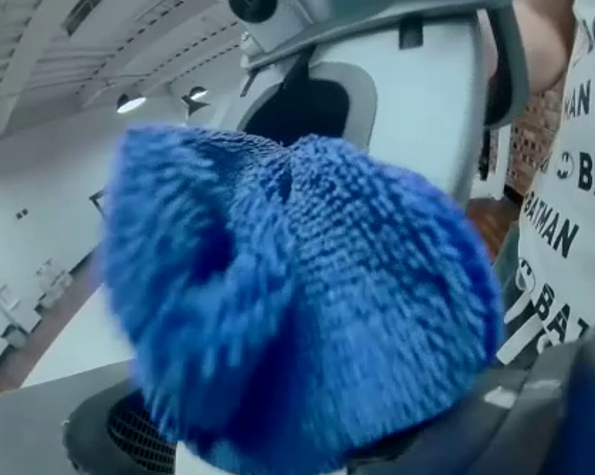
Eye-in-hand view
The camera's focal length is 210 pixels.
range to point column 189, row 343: 0.03 metres
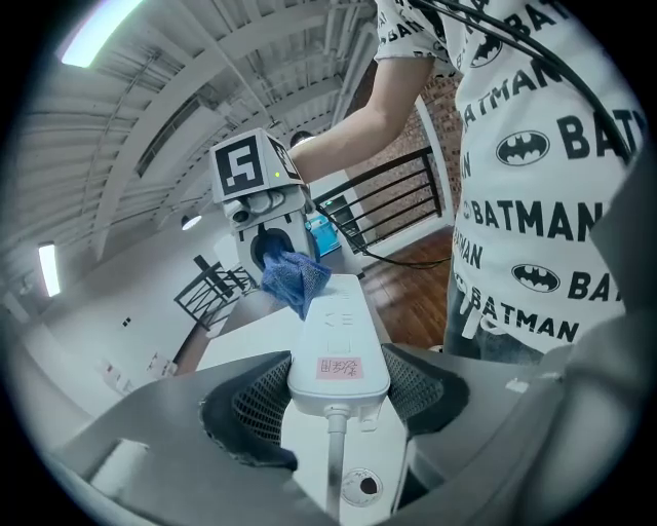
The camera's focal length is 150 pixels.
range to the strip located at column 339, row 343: 0.10 metres
